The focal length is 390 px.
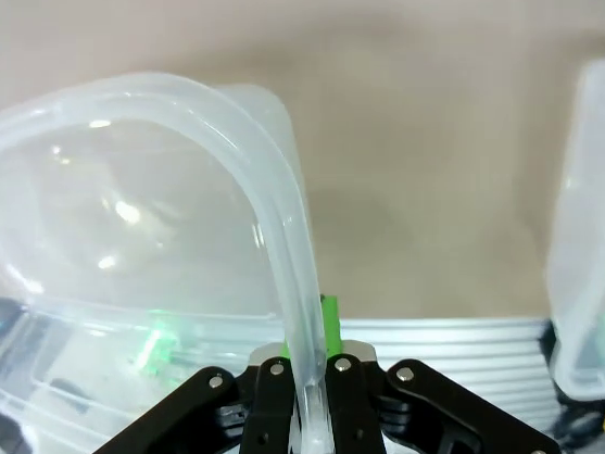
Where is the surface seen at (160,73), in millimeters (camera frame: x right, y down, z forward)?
(-88, -96, 222)

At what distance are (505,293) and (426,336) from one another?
0.240ft

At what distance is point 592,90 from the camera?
186 mm

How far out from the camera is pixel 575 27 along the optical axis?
0.557 ft

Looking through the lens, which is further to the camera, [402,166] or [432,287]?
[432,287]

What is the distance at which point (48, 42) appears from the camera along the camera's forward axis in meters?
0.22

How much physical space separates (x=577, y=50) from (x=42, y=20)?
0.35 metres

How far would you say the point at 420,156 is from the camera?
23.0cm

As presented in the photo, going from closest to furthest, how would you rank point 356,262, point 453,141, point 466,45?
point 466,45 → point 453,141 → point 356,262

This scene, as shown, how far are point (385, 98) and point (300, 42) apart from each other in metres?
0.06

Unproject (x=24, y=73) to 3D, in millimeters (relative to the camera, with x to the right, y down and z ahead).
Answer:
(-213, -119, 233)

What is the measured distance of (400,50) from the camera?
0.655 feet

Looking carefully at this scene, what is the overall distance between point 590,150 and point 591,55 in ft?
0.20

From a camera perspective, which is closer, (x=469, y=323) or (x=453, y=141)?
(x=453, y=141)

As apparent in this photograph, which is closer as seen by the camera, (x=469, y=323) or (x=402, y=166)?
(x=402, y=166)

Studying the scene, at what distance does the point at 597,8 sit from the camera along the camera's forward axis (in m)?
0.16

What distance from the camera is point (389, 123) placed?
0.729ft

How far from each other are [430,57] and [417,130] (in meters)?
0.04

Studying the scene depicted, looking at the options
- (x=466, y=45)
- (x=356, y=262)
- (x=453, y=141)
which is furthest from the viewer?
(x=356, y=262)

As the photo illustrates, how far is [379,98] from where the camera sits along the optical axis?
0.708ft

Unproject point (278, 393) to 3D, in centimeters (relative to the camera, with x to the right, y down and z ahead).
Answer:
(-0.6, 4.4, 9.8)

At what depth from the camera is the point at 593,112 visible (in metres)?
0.19
